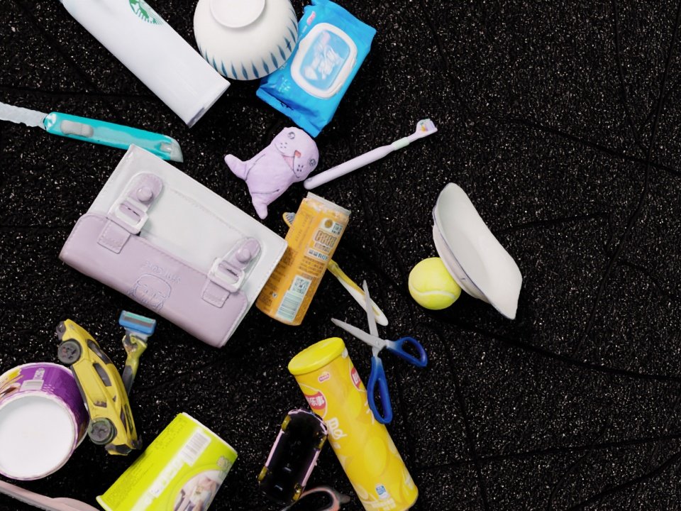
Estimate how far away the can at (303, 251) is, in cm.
74.5
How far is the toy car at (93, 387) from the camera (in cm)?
67.0
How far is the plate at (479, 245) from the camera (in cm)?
80.1
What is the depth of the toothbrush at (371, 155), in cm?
80.6
